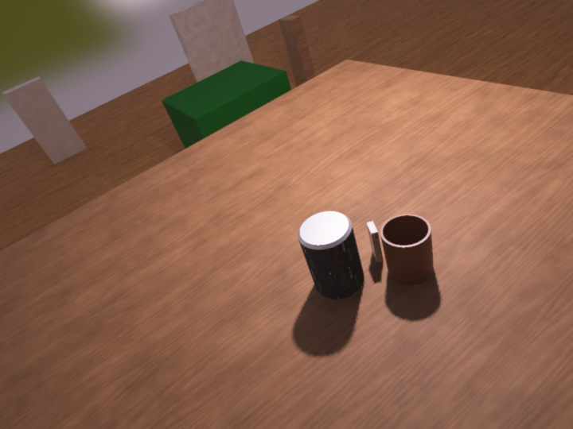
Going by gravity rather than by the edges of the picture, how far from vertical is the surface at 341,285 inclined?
0°
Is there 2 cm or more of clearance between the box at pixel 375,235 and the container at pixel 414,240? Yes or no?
no
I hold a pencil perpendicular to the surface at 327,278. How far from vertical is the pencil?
90°
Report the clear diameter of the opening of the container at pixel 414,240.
6 cm
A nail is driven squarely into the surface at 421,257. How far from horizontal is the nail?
1°
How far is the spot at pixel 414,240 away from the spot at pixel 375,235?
6 cm
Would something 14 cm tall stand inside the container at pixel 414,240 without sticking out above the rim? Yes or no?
no
